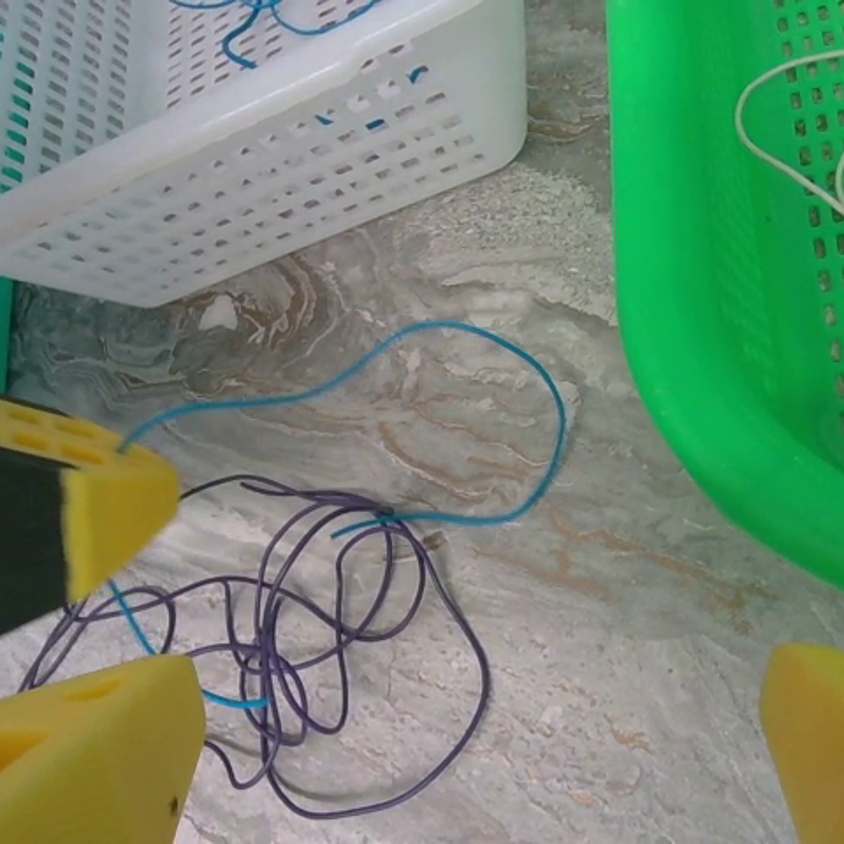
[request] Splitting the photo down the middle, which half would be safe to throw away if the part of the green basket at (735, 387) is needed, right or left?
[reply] left
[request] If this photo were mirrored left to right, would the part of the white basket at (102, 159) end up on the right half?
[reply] yes
